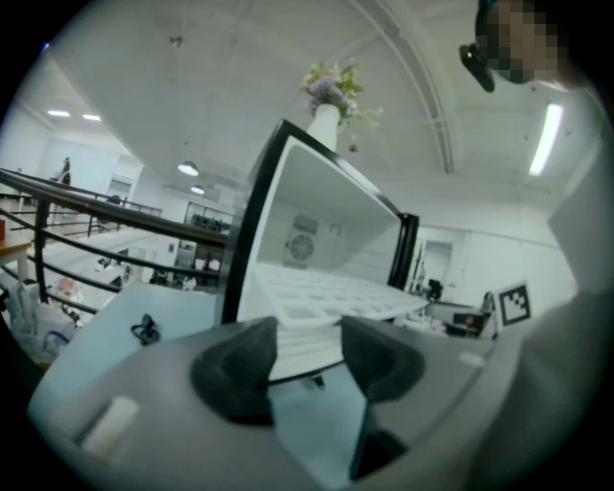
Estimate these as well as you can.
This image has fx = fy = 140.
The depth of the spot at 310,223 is 1.5ft.
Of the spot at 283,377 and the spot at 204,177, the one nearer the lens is the spot at 283,377.
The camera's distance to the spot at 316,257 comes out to 1.6ft.
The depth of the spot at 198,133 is 7.9ft.
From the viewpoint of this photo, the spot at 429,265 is 11.4ft away.
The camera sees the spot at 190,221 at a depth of 13.0ft.
